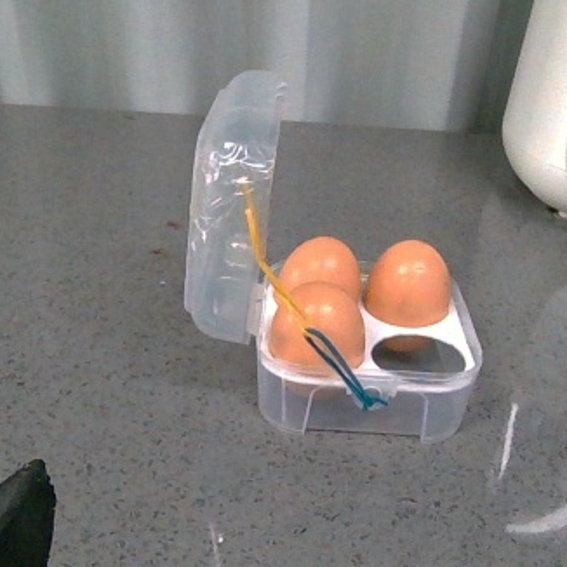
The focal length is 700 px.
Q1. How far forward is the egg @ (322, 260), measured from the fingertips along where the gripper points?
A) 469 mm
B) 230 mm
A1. B

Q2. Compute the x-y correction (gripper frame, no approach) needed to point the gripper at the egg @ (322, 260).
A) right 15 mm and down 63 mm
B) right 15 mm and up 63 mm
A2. A

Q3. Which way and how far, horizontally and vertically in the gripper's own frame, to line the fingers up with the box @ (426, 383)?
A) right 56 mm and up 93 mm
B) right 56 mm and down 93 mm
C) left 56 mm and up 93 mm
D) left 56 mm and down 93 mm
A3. B

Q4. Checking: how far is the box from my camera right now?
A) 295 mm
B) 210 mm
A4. A

